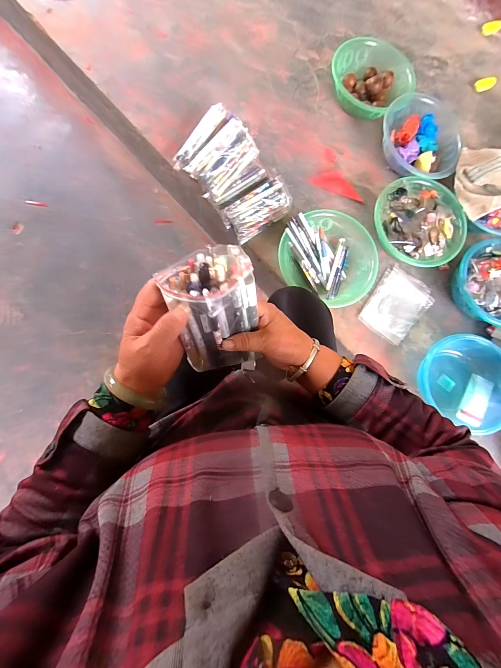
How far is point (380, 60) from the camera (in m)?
0.745
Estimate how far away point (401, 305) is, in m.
0.700
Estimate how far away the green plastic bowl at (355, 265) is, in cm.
67.5
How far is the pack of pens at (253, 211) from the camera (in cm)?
68.5
